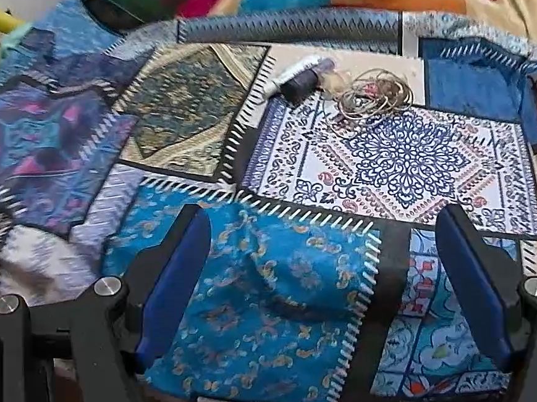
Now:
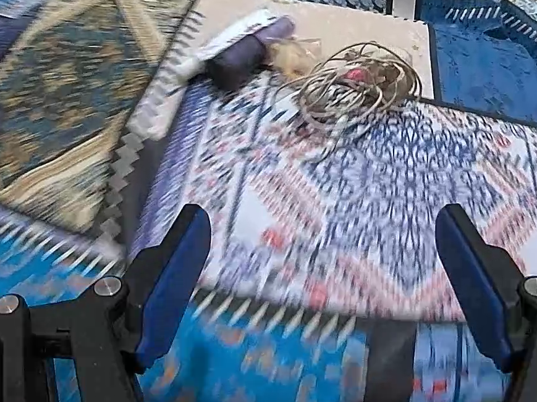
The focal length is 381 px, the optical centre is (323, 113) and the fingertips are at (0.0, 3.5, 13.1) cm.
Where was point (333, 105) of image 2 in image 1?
[359, 109]
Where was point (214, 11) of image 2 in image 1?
[281, 56]
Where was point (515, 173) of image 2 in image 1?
[481, 148]
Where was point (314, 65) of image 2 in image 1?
[347, 85]
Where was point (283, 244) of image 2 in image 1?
[330, 181]
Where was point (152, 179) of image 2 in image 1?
[252, 149]
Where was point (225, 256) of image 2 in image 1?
[297, 187]
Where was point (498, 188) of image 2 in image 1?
[468, 156]
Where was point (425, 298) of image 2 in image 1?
[416, 212]
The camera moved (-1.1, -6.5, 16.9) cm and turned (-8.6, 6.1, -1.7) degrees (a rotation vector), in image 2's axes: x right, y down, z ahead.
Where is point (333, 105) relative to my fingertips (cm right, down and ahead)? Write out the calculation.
In image 1: (359, 109)
Lens distortion: small
Without the rotation = (359, 109) rotated by (8.6, -6.1, 1.7) degrees = (319, 52)
Disparity in y = 52 - 105 = -53 px
Pixels from centre = 52 - 113 = -61 px
Depth = (focal length * move down - pixels from centre * move ahead) / disparity = (381 * (-6.5) - (-61) * 16.9) / (-53) = (-2476.5 - (-1030.9)) / (-53) = -1445.6 / (-53) = 27.3 cm
Right of the camera = (x - centre x) * depth / focal length = (333 - 323) * 27.3 / 381 = 0.7 cm
Down from the camera = (y - centre y) * depth / focal length = (105 - 113) * 27.3 / 381 = -0.6 cm
From the fingertips = (right, down, depth) - fingertips = (0.7, -0.6, 27.3) - (0.0, 3.5, 13.1) = (0.7, -4.1, 14.2) cm
Between the fingers? no
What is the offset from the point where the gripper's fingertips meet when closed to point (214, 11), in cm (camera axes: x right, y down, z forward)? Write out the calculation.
In image 1: (281, 56)
Lens distortion: too large to triangulate
Depth: about 31.6 cm
Right of the camera: about -9.5 cm
Down from the camera: about -8.9 cm
From the fingertips = (right, down, depth) - fingertips = (-9.5, -8.9, 31.6) - (0.0, 3.5, 13.1) = (-9.5, -12.4, 18.5) cm
Between the fingers? no
